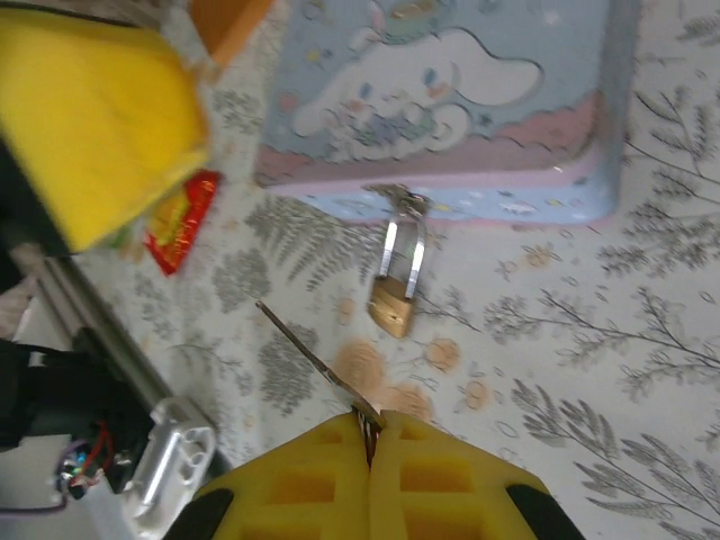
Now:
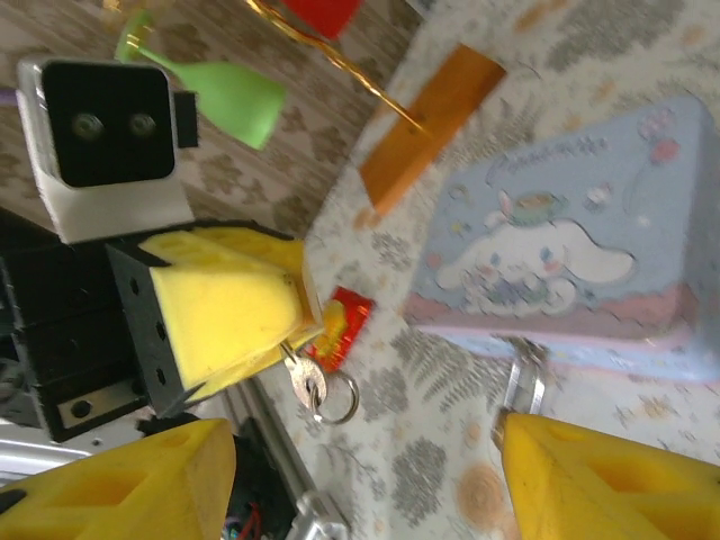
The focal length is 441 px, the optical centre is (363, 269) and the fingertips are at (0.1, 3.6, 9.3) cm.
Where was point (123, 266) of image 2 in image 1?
out of view
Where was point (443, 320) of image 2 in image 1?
[304, 174]
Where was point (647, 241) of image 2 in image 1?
[555, 44]
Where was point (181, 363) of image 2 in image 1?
out of view
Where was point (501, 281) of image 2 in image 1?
[374, 118]
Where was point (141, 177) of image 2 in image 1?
out of view
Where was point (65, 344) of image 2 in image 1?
out of view
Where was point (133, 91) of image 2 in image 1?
out of view
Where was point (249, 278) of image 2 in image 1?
out of view
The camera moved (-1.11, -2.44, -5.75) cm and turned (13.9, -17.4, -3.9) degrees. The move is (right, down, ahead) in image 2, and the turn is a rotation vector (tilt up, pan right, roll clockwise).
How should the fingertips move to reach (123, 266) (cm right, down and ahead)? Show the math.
Match in image 1: out of view, so can't triangulate
Depth by eye ≈ 13.1 cm
Right of the camera = (x - centre x) · depth / focal length = (123 - 363) · 13.1 / 441 = -7.1 cm
Down from the camera = (y - centre y) · depth / focal length = (266 - 269) · 13.1 / 441 = -0.1 cm
Offset = (right, down, depth) - fingertips = (-7.1, -0.1, 13.1) - (0.1, 3.6, 9.3) = (-7.2, -3.7, 3.8) cm
Would closing now pinch that exact spot? no
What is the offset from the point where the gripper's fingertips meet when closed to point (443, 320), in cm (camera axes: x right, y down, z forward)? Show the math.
Match in image 1: (304, 174)
Lens distortion: small
Corrected for the turn = (304, 174) rotated by (-13.9, 17.4, 3.9) degrees = (442, 284)
Shift in y = 284 - 320 = -36 px
Pixels from centre = 284 - 269 = 15 px
Depth = (focal length · move down - pixels from centre · move ahead) / shift = (441 · (-2.44) - 15 · (-5.75)) / (-36) = (-1076.04 - (-86.25)) / (-36) = -989.79 / (-36) = 27.5 cm
Right of the camera = (x - centre x) · depth / focal length = (443 - 363) · 27.5 / 441 = 5.0 cm
Down from the camera = (y - centre y) · depth / focal length = (320 - 269) · 27.5 / 441 = 3.2 cm
Offset = (right, down, depth) - fingertips = (5.0, 3.2, 27.5) - (0.1, 3.6, 9.3) = (4.9, -0.4, 18.2) cm
Would closing now pinch that exact spot? no
